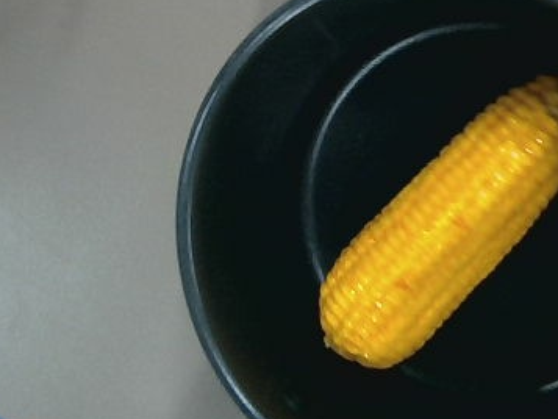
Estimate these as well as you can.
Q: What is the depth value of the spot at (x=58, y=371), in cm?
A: 41.4 cm
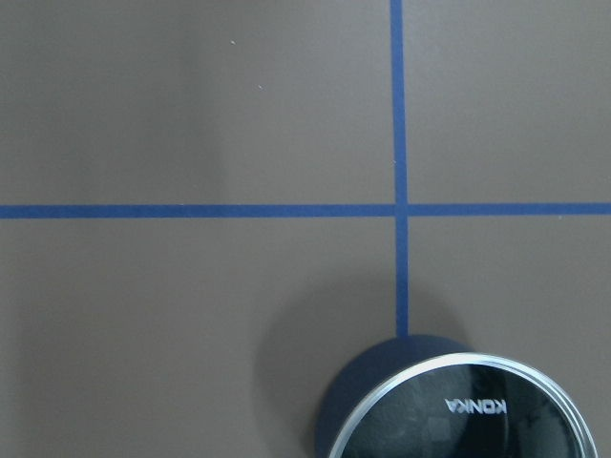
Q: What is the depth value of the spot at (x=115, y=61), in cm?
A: 33.7 cm
